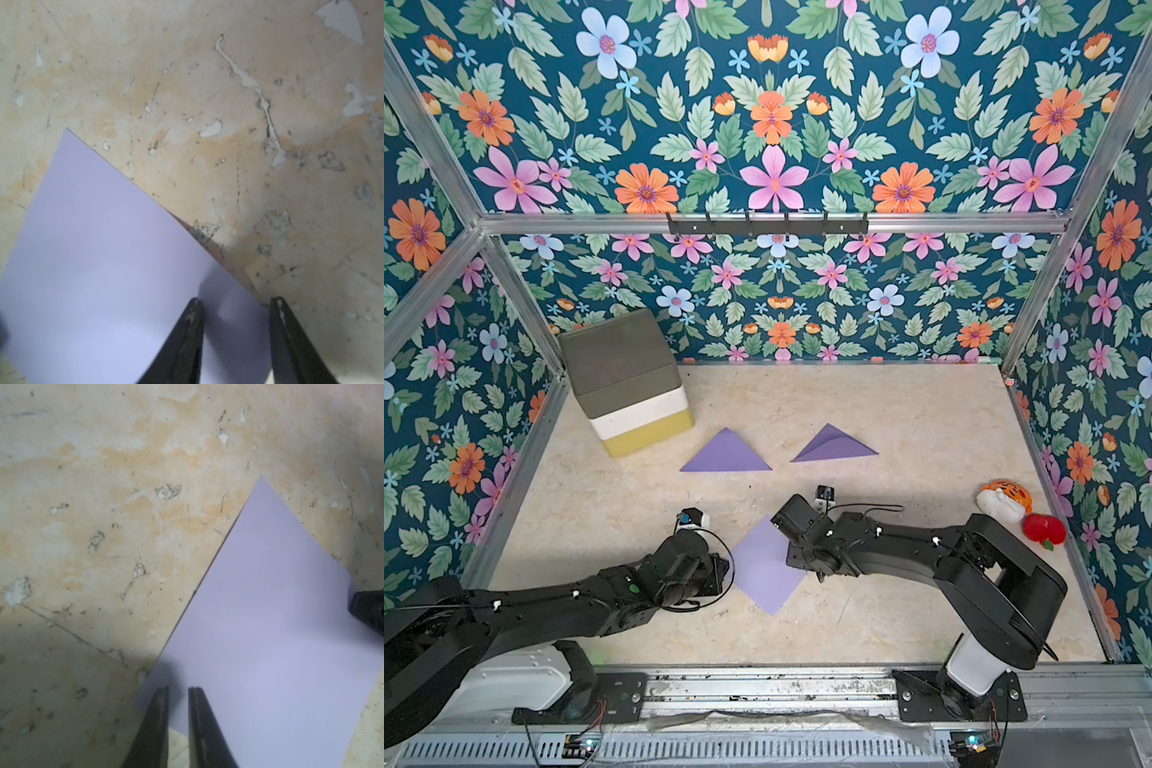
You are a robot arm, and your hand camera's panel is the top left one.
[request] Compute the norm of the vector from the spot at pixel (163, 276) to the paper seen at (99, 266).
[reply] I get 3.8 cm.
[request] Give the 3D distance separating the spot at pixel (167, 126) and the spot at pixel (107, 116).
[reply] ~3.3 cm
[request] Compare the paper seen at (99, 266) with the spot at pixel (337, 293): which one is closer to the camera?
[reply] The spot at pixel (337, 293) is nearer the lens.
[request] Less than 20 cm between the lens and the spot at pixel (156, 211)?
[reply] yes
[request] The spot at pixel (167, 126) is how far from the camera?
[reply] Roughly 10.4 cm from the viewpoint.
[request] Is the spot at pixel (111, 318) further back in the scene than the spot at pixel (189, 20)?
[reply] yes
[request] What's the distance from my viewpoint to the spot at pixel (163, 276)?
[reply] Its depth is about 11.3 cm.
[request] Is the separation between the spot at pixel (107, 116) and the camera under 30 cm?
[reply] yes
